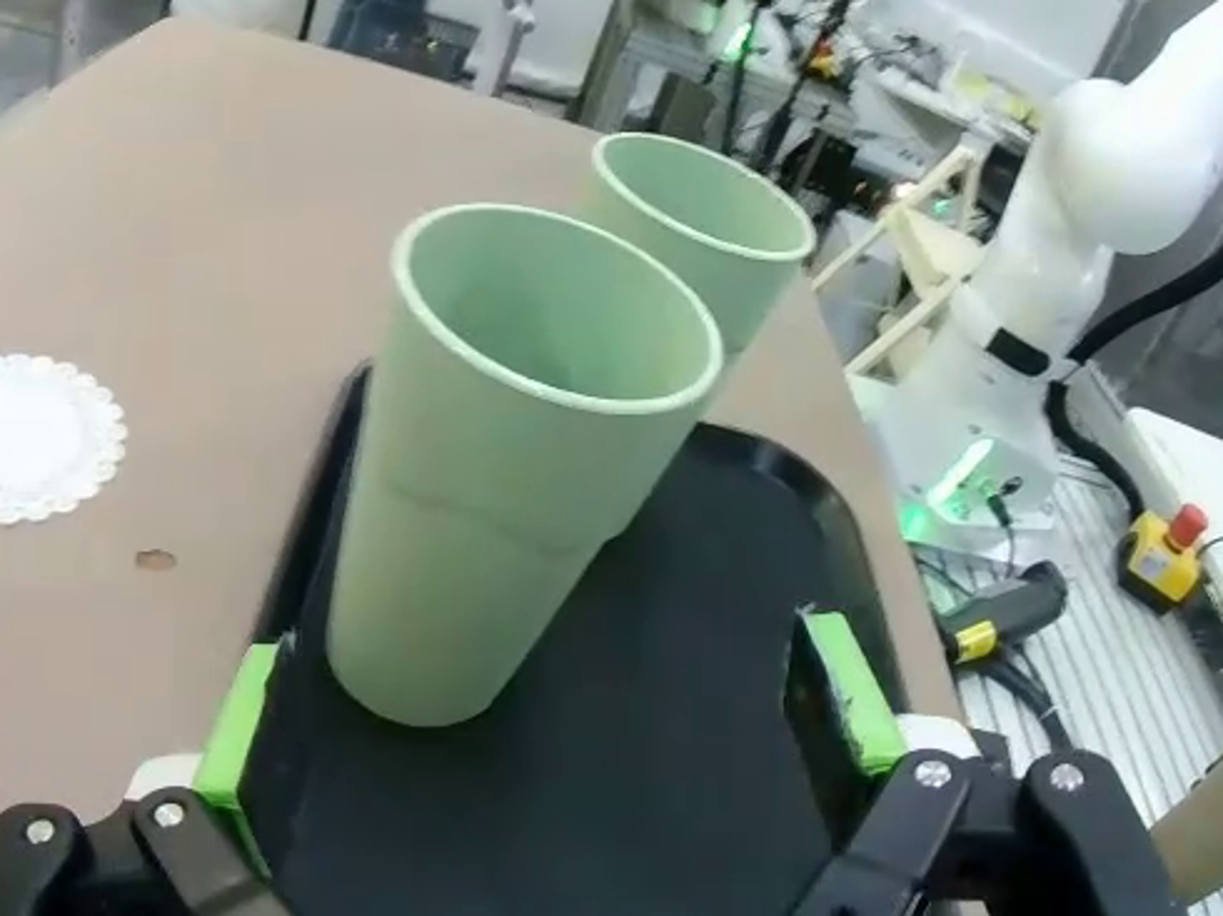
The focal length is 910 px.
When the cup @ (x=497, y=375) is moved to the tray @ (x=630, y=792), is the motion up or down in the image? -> Down
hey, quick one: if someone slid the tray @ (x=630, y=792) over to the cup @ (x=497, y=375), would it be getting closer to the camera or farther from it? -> Closer
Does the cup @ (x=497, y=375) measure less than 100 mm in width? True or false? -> True
